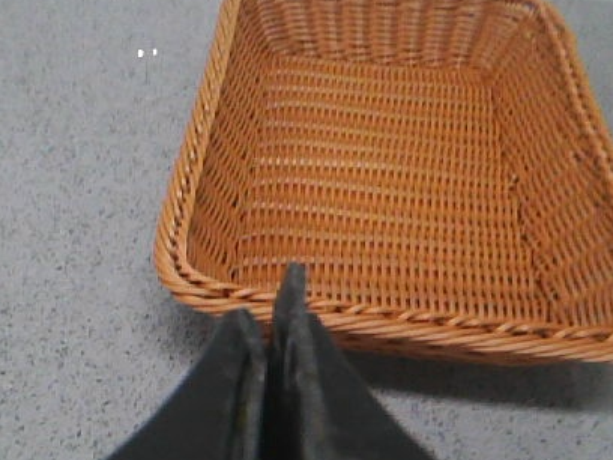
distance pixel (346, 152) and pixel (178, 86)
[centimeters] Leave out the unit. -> 14.8
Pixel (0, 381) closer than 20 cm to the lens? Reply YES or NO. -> NO
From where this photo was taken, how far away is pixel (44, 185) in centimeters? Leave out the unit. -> 45.7
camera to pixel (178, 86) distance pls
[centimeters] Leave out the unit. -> 54.9
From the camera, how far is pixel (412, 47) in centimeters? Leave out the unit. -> 57.5
